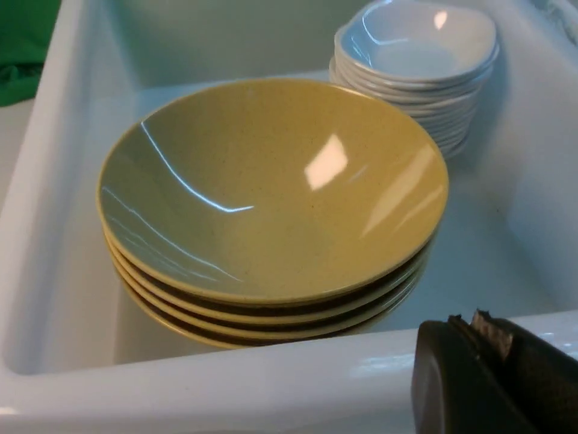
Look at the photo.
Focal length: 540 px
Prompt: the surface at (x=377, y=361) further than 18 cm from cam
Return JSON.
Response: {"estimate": true}

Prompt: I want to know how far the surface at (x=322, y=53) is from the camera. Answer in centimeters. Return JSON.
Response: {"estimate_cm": 66.6}

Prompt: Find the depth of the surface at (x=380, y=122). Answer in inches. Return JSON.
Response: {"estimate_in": 16.1}

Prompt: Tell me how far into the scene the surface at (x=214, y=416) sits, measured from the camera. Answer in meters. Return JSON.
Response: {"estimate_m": 0.222}

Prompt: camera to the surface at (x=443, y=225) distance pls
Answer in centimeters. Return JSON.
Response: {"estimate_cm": 49.1}

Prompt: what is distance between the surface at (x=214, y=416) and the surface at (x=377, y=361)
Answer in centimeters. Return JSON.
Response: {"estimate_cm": 7.2}

